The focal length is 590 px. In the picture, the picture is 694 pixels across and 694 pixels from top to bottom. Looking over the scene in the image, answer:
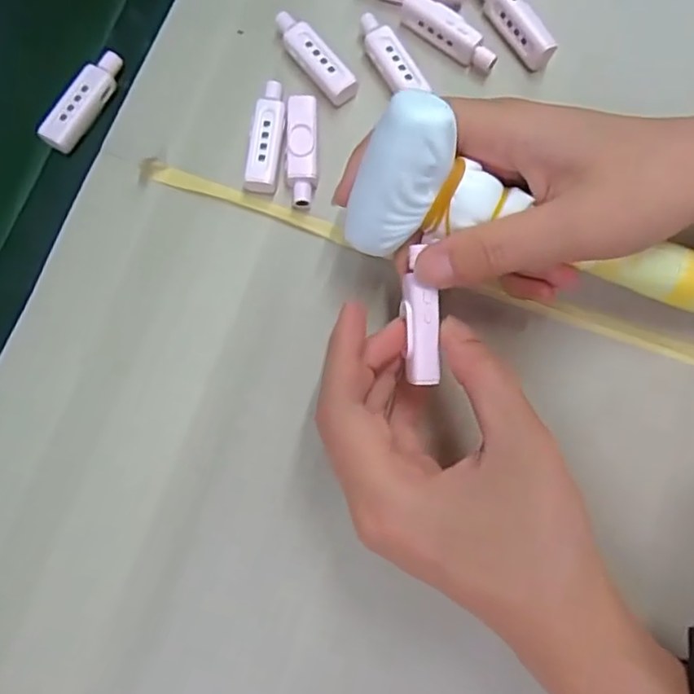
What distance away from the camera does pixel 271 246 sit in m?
0.297

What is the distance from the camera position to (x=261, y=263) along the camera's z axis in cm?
29.8

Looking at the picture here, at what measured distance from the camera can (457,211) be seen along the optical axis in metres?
0.228

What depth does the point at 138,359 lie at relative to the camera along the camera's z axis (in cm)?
29.1

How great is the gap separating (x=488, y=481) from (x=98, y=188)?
0.231 m

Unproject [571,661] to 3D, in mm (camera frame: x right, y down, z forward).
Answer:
(76, 107, 200)

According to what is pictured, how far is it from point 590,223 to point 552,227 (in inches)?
0.50

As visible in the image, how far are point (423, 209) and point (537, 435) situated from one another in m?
0.095

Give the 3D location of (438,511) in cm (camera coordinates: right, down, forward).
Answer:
(3.0, 5.4, 19.3)

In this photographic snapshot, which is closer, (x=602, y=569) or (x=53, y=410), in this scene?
(x=602, y=569)

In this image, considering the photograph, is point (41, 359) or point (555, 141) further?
point (41, 359)

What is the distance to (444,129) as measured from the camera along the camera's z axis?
0.206 meters

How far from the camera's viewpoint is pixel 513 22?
0.304 metres

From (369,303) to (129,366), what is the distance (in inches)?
4.82

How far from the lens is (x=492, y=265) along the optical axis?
0.722ft

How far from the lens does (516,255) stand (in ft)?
0.709

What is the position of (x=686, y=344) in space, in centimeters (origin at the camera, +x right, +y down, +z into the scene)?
(16.1, -0.1, 28.0)

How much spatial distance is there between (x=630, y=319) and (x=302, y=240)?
164 mm

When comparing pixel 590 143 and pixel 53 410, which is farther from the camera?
pixel 53 410

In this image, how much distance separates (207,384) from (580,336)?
0.183 metres

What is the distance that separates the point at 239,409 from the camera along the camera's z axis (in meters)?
0.290
